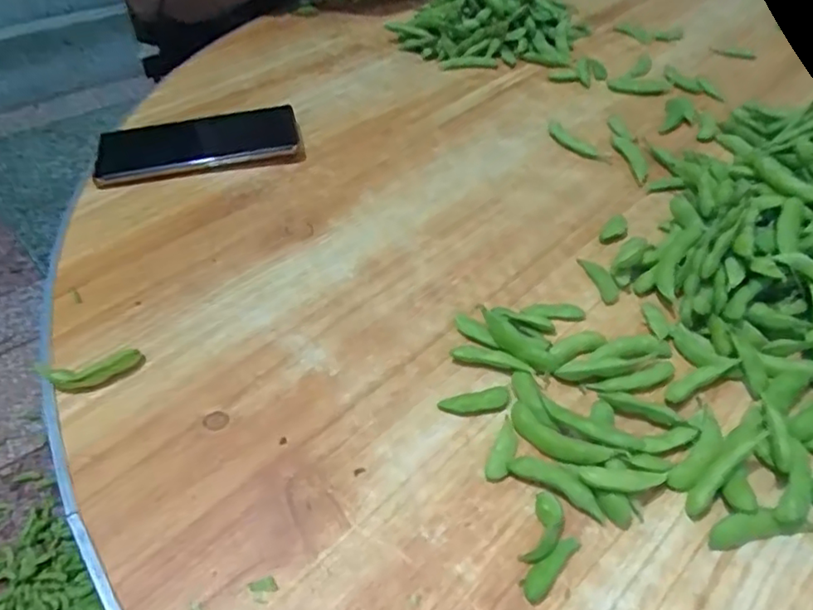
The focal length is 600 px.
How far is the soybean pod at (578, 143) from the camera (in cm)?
51.4
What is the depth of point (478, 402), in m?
0.329
